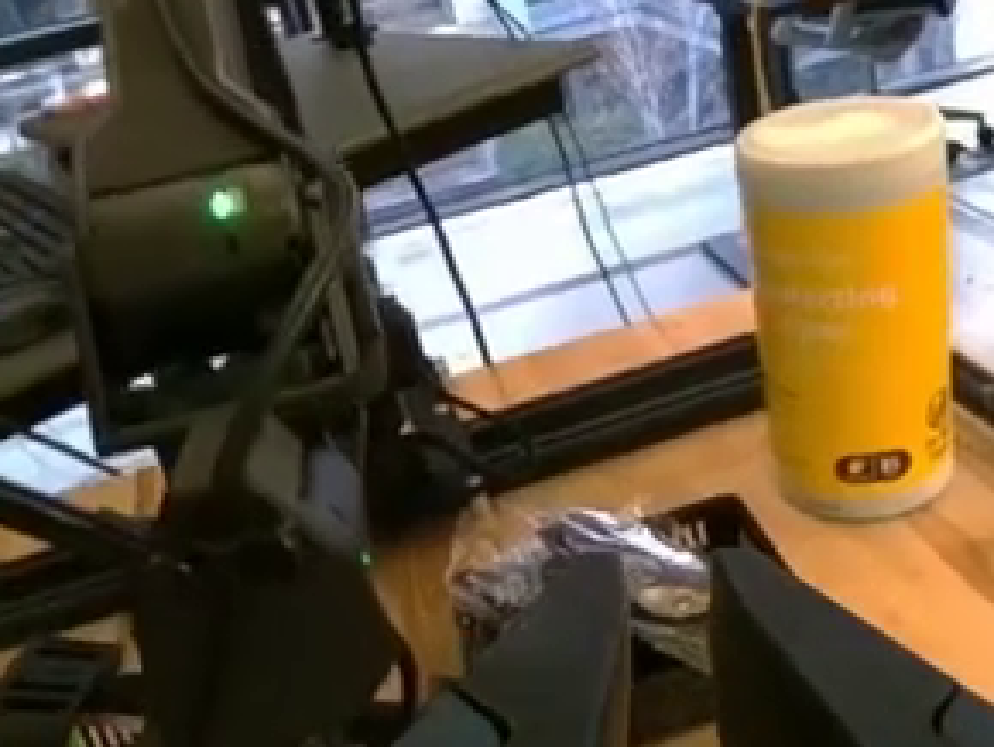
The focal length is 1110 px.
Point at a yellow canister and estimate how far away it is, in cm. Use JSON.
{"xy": [841, 159], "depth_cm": 53.2}
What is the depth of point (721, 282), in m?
2.969
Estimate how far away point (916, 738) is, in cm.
6.7
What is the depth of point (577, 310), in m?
2.985
